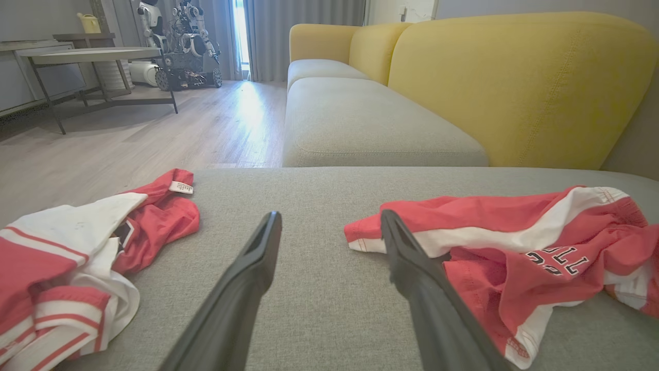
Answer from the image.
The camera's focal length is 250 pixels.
Work out how far the spot at pixel (327, 323) is from the camera's viewpoint. I need it in mm. Answer in a sentence.
Seen from the camera, the spot at pixel (327, 323) lies at a depth of 204 millimeters.

Which is farther from the spot the photo was taken from, the spot at pixel (509, 263) or the spot at pixel (234, 71)? Answer in a sentence.
Seen from the camera, of the spot at pixel (509, 263) and the spot at pixel (234, 71) the further one is the spot at pixel (234, 71).

camera to the spot at pixel (271, 29) distance pls
I need it in mm. Answer in a sentence.
In camera coordinates, the spot at pixel (271, 29) has a depth of 3177 millimeters.

Tell me the distance from the viewpoint to the spot at pixel (141, 252). I need it in mm. Answer in a sentence.
Along the camera's viewing axis, the spot at pixel (141, 252) is 251 millimeters out.

Give me the depth of the spot at pixel (291, 333). I need it in mm. Answer in a sentence.
The camera is separated from the spot at pixel (291, 333) by 198 millimeters.

Please report the distance between the lens and the spot at pixel (348, 320). I need it in mm. Answer in a sentence.
Looking through the camera, the spot at pixel (348, 320) is about 207 millimeters away.

